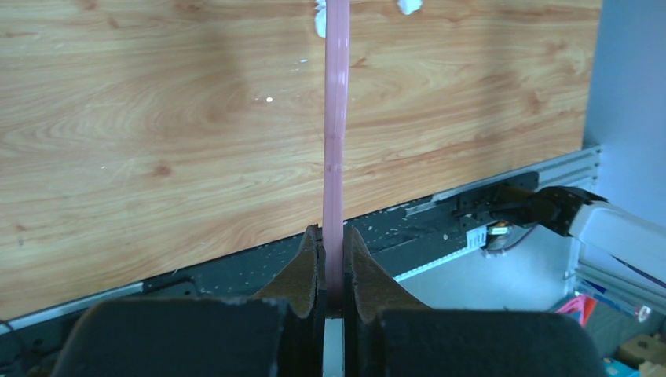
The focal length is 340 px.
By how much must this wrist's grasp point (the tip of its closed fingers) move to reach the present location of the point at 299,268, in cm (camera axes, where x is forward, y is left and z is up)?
(-5.6, 0.9, -0.4)

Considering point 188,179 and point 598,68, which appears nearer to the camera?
point 188,179

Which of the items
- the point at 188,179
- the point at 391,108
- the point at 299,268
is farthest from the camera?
the point at 391,108

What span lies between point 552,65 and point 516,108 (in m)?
0.108

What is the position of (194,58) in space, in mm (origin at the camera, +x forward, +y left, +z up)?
(342, 147, 135)

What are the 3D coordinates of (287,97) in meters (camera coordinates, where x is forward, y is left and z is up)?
(0.395, 0.060, 0.110)

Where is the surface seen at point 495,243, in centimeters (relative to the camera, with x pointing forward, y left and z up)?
(63.2, -29.3, -9.6)

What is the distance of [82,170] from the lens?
1.062 ft

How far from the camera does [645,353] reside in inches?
117.86

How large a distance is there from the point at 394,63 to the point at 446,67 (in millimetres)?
90

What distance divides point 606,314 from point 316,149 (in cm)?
348.6

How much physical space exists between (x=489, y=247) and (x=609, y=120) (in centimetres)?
38.1

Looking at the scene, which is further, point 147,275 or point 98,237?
point 147,275

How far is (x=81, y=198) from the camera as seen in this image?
32.9 centimetres

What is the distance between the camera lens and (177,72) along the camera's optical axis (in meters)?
0.338

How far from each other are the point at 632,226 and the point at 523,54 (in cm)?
30.4

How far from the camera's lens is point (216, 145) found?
1.224ft

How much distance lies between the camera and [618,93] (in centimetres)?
66.9

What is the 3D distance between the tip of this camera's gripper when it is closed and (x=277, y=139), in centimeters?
27.5

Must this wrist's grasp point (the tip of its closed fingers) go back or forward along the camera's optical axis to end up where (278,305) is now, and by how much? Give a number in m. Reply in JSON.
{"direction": "back", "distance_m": 0.116}

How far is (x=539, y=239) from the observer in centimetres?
70.3

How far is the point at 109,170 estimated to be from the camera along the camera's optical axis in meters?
0.333

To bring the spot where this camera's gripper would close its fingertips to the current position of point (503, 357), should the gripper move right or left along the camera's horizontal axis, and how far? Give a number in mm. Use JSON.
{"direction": "right", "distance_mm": 16}

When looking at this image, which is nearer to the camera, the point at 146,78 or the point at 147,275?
the point at 146,78

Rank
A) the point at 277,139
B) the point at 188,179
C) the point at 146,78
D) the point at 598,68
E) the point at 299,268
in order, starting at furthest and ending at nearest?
1. the point at 598,68
2. the point at 277,139
3. the point at 188,179
4. the point at 146,78
5. the point at 299,268

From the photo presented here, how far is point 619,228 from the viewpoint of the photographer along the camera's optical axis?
1.403 feet

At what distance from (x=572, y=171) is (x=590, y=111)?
5.67 inches
